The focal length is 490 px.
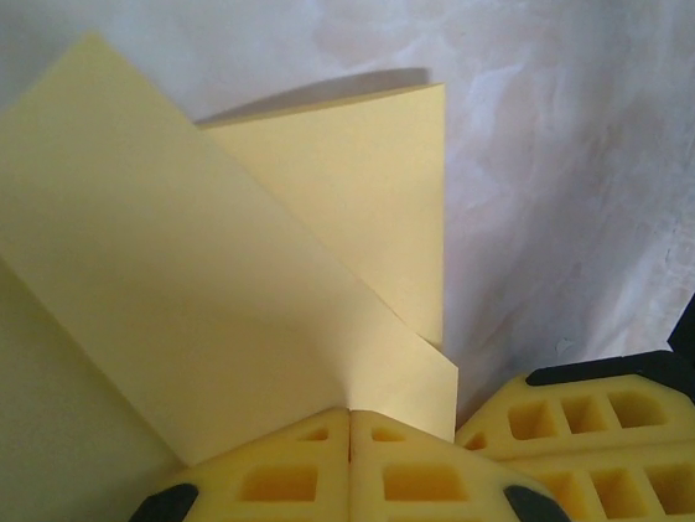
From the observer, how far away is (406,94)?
0.273 ft

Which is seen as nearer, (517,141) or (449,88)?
(449,88)

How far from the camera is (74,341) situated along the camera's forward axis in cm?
5.7

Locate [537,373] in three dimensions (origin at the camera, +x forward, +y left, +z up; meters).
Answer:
(0.130, -0.051, -0.030)

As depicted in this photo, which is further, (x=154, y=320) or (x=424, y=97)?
(x=424, y=97)

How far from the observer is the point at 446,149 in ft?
0.320

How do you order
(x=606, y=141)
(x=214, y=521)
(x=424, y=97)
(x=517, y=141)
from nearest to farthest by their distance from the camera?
(x=214, y=521), (x=424, y=97), (x=517, y=141), (x=606, y=141)

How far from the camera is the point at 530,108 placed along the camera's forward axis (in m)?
0.116

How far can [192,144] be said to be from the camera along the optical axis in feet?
0.197

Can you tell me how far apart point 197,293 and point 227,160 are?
18mm

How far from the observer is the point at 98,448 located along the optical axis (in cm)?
6.3

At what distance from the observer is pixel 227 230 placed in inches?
2.62

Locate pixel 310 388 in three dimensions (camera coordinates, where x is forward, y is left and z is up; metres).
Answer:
(0.085, 0.006, -0.022)

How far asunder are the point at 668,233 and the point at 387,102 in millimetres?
210

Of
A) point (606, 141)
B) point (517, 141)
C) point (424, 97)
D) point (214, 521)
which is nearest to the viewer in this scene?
point (214, 521)

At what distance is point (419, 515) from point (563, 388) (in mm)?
80

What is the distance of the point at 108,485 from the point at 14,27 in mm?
56

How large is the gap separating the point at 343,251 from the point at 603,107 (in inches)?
4.30

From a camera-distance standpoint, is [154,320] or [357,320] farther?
[357,320]

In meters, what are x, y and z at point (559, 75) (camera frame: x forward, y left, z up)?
(0.122, -0.054, 0.047)

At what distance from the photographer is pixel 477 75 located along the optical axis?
0.099m

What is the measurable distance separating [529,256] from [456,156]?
0.158 feet

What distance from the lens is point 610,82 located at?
144 mm
